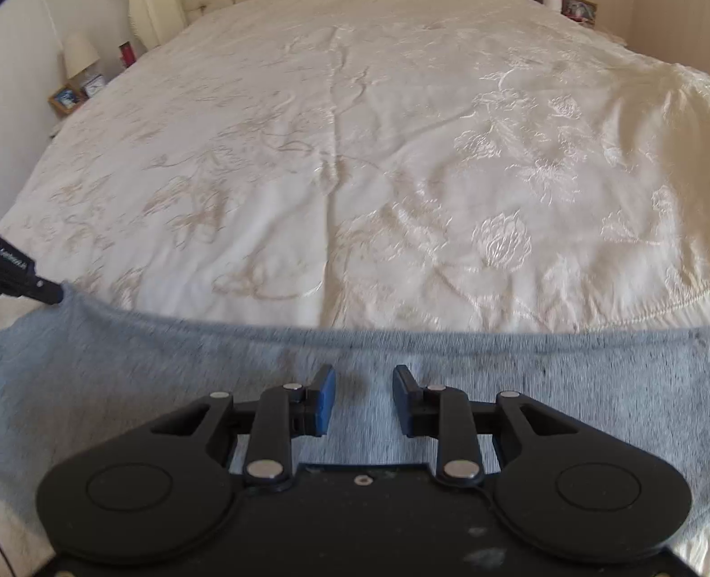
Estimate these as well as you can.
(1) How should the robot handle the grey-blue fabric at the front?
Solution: Pinch it gently by an edge and lift it slowly so that it doesn't bunch up or snag.
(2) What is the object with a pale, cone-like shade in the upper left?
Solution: It looks like a small table lamp.
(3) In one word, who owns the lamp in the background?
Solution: Unknown
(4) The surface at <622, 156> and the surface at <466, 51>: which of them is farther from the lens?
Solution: the surface at <466, 51>
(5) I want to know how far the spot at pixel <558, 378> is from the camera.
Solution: 0.180 m
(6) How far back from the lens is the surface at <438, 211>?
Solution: 0.269 m
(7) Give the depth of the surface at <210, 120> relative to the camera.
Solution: 0.422 m
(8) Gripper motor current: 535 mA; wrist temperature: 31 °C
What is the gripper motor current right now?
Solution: The gripper motor current is 535 mA.
